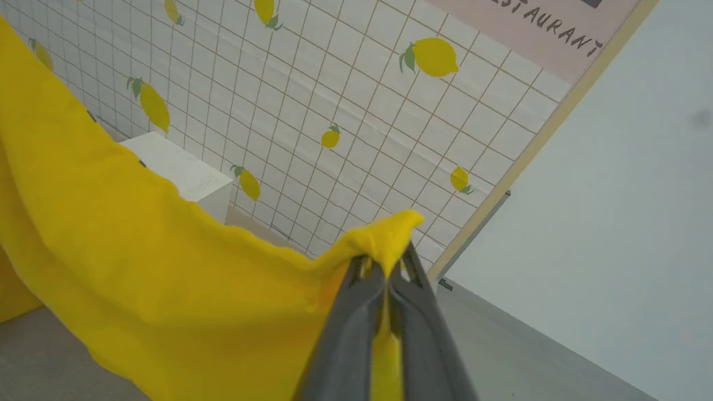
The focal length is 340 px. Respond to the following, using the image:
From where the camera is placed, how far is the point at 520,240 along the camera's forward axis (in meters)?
0.768

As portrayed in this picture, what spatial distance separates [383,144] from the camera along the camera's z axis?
0.576 meters

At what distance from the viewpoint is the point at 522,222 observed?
0.746 metres

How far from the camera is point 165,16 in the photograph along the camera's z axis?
60.0cm

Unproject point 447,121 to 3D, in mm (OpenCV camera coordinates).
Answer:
(143, -121, 523)

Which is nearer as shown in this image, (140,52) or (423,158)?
(423,158)

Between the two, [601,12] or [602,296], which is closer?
[601,12]

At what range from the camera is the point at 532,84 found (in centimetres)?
46.0

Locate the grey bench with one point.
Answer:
(16, 397)

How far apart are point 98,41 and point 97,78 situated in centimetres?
8.3

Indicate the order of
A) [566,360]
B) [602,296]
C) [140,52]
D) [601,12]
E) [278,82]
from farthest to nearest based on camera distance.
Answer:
1. [566,360]
2. [602,296]
3. [140,52]
4. [278,82]
5. [601,12]

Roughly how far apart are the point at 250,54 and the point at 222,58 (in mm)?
59

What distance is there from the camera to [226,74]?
2.013 ft

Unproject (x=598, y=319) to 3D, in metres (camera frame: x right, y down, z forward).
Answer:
(0.599, 0.296, 0.798)

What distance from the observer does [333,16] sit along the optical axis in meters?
0.508

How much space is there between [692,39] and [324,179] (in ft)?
2.158

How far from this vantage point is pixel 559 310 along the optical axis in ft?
2.698

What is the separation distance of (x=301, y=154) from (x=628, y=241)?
704 mm
